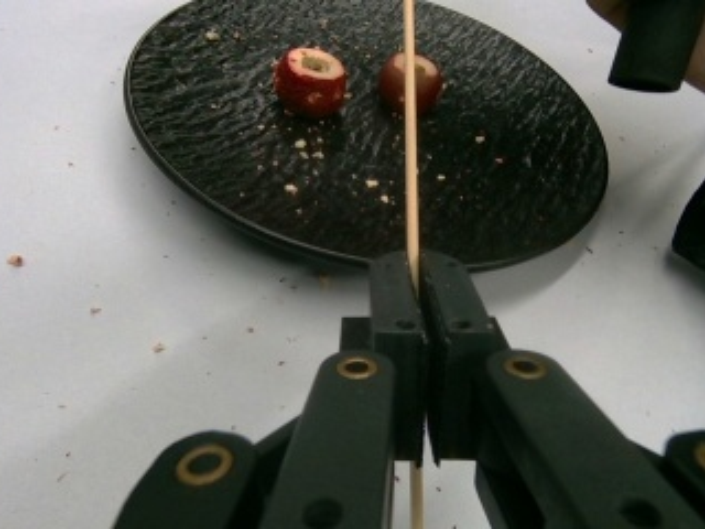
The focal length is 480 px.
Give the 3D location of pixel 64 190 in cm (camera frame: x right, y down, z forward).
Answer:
(-10.4, -2.7, 17.4)

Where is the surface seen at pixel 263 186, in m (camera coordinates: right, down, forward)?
(-0.032, -0.028, 0.171)

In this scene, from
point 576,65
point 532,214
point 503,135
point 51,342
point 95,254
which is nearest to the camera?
point 51,342

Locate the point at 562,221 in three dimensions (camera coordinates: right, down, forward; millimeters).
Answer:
(79, -16, 177)

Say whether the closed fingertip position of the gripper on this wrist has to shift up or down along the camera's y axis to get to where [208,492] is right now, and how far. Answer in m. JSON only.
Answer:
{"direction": "down", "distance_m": 0.017}

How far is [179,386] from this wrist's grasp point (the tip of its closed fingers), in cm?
7.1

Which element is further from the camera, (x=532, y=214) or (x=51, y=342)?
(x=532, y=214)

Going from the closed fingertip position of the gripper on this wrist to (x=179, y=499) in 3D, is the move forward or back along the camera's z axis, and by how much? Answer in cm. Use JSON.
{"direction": "back", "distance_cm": 6.2}

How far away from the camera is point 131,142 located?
0.196 metres

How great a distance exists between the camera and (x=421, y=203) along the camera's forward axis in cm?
18.5

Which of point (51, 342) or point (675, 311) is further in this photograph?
point (675, 311)

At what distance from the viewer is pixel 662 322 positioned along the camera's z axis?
0.181 m

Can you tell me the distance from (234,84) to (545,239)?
5.75 inches

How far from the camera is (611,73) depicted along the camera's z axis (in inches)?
6.68

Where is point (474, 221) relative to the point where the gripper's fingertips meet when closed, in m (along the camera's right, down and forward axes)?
(0.034, -0.024, 0.065)

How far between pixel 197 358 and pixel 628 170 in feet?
0.750

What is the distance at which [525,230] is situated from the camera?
0.172m

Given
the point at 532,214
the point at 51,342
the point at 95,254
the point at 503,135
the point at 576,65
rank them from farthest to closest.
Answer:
the point at 576,65 → the point at 503,135 → the point at 532,214 → the point at 95,254 → the point at 51,342

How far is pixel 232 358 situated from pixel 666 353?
0.154 m

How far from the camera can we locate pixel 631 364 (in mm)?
166

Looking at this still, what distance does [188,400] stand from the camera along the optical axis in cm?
13.4

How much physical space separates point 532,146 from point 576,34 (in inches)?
7.57

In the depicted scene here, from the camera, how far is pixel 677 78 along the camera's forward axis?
160 millimetres

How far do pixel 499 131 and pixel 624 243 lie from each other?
0.077m

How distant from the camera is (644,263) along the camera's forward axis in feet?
0.661

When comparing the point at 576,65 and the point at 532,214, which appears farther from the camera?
the point at 576,65

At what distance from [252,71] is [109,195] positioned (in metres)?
0.089
